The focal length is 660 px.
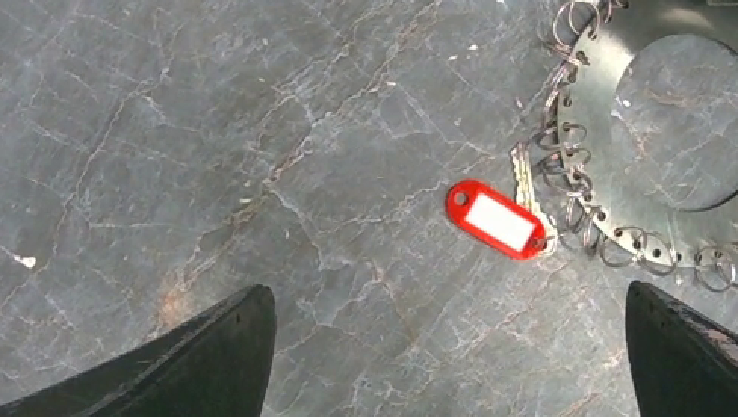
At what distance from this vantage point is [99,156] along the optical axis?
274 millimetres

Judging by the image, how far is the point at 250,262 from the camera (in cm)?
28.0

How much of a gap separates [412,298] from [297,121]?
9.0 centimetres

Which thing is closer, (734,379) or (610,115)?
(734,379)

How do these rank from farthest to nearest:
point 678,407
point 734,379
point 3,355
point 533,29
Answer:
point 533,29
point 3,355
point 678,407
point 734,379

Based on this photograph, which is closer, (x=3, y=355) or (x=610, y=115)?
(x=3, y=355)

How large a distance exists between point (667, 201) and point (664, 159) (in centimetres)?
2.0

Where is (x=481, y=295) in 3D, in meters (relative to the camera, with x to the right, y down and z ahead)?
(0.051, 0.039, 0.290)

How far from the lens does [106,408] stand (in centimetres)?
8.7

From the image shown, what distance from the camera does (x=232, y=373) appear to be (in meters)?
0.125

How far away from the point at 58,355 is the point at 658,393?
23.5cm

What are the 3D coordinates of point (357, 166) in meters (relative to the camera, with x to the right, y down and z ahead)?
(-0.004, -0.018, 0.284)

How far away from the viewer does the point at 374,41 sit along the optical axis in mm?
285

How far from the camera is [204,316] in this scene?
0.128 meters

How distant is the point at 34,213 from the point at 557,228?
0.711ft

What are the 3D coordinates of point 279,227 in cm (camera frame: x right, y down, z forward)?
(-3.6, 0.8, 28.1)

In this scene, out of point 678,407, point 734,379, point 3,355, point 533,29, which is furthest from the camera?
point 533,29

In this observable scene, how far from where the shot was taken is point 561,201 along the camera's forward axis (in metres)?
0.293

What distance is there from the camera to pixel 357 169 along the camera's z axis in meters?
0.284

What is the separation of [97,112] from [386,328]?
0.146m

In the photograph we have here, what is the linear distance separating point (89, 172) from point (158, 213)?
0.098 ft

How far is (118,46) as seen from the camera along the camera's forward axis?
0.901 feet
